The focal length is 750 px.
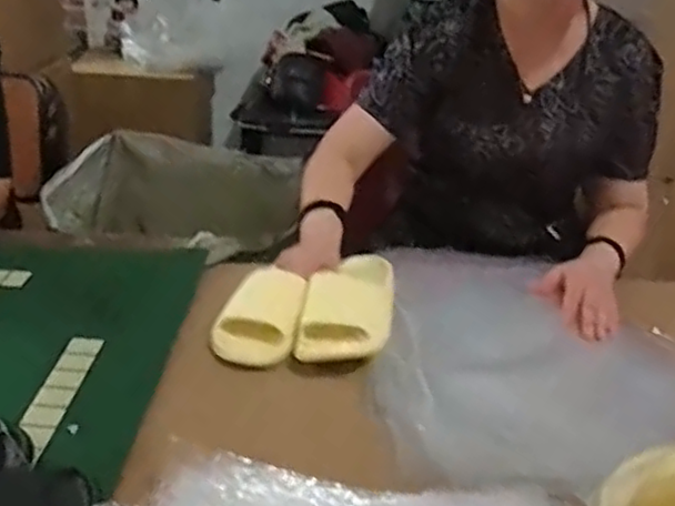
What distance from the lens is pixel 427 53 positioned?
109.8cm

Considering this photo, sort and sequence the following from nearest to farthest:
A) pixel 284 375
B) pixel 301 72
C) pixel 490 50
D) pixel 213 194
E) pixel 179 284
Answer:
pixel 284 375
pixel 179 284
pixel 490 50
pixel 213 194
pixel 301 72

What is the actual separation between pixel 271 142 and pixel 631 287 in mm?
1309

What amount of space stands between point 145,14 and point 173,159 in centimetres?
116.1

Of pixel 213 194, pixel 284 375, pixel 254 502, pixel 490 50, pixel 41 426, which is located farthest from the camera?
pixel 213 194

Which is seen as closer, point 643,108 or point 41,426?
point 41,426

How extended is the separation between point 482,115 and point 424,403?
1.623 feet

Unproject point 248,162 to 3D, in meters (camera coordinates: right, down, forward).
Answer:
(-0.169, -0.171, 1.413)

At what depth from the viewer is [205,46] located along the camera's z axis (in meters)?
2.428

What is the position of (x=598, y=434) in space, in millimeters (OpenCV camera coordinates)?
(259, 180, 754)

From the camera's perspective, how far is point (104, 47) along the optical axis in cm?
231.3

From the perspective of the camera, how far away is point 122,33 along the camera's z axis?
7.621 feet

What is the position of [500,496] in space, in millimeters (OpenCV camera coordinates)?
(134, 201, 629)

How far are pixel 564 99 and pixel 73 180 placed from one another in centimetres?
86.8

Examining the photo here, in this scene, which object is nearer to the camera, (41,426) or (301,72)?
(41,426)

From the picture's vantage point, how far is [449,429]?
75.8 cm

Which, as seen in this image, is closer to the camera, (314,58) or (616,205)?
(616,205)

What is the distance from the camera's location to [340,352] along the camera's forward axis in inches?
33.53

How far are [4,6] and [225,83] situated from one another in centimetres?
77.7

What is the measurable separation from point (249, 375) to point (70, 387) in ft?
0.619

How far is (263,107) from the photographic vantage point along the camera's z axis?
7.323ft

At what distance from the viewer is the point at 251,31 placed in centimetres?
244.5

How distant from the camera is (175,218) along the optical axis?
4.546 ft
